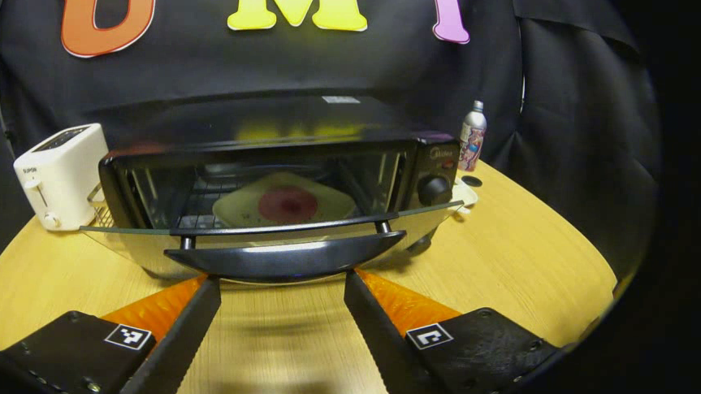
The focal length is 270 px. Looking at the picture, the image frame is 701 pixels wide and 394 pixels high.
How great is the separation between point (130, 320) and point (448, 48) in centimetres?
83.6

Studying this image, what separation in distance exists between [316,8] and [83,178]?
597 millimetres

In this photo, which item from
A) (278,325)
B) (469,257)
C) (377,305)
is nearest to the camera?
(377,305)

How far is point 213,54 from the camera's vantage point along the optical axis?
1.260 ft

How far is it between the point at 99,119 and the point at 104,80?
96mm

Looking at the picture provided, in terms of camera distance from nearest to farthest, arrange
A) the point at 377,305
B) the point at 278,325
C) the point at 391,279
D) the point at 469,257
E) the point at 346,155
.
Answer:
1. the point at 377,305
2. the point at 346,155
3. the point at 278,325
4. the point at 391,279
5. the point at 469,257

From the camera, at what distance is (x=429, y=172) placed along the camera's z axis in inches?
8.80

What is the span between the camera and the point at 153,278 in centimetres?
22.9

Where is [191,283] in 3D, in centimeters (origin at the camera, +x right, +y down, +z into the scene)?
(-8.4, 5.8, 11.8)

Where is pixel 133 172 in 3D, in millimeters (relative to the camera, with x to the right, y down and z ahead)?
(-167, -17, 149)

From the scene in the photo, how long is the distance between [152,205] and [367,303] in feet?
0.681

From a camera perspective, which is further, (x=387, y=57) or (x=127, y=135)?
(x=387, y=57)

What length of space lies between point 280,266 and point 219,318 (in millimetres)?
167

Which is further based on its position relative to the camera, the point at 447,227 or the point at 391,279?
the point at 447,227

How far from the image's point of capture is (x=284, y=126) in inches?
8.14

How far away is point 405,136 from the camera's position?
8.18 inches

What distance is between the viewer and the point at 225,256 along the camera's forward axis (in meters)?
0.116

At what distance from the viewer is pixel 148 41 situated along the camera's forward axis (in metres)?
0.301

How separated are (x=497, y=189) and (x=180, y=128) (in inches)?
23.11

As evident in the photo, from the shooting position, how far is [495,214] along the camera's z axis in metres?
0.432

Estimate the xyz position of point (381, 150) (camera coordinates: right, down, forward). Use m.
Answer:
(0.025, -0.041, 0.202)

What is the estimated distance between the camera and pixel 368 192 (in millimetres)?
287

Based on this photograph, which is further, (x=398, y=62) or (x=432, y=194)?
(x=398, y=62)
